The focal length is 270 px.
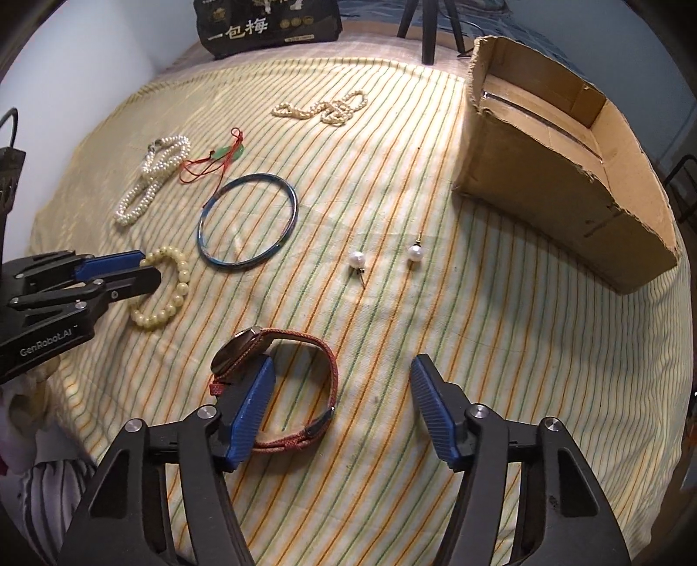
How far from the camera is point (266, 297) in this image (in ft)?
0.452

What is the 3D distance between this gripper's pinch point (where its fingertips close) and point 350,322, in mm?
21

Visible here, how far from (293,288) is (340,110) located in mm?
159

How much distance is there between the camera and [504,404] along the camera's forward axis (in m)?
0.108

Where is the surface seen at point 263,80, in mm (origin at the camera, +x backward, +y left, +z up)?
(-228, 90, 239)

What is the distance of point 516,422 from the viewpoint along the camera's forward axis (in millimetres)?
70

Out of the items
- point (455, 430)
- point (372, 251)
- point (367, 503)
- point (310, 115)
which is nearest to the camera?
point (455, 430)

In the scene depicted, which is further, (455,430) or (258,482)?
(258,482)

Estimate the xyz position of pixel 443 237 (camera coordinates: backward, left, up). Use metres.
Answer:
(-0.140, -0.056, 0.029)

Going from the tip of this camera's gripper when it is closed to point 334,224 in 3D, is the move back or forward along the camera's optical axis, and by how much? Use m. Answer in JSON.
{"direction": "forward", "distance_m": 0.020}

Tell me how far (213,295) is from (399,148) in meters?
0.155

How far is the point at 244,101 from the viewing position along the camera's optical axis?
217 mm

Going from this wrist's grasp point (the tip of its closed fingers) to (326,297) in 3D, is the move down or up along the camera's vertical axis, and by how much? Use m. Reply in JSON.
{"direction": "up", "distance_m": 0.033}

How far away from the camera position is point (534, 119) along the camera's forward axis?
0.175m

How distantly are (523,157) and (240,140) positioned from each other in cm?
20.0

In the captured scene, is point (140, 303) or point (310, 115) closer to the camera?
point (140, 303)

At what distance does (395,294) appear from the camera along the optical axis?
0.434 feet

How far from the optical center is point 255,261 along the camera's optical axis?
5.68 inches

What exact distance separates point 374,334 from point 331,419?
0.045m

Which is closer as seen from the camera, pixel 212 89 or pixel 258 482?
pixel 258 482

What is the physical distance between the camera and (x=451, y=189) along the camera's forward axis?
0.152 m

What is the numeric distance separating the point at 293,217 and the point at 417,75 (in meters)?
0.217

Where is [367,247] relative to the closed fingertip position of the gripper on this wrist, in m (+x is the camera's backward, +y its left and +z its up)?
(-0.013, -0.012, 0.059)

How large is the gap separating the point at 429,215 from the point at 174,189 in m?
0.195

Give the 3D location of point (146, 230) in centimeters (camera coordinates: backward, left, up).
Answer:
(-16.7, 15.5, 4.7)

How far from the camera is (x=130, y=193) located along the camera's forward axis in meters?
0.183

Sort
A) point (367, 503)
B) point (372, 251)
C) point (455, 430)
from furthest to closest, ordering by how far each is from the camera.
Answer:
point (372, 251) > point (367, 503) > point (455, 430)
